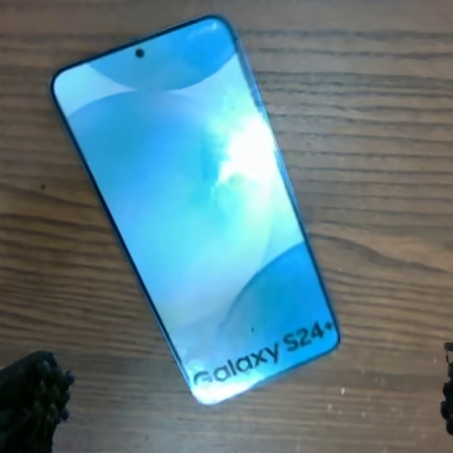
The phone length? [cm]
15.4 centimetres.

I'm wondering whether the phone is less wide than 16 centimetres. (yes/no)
Yes.

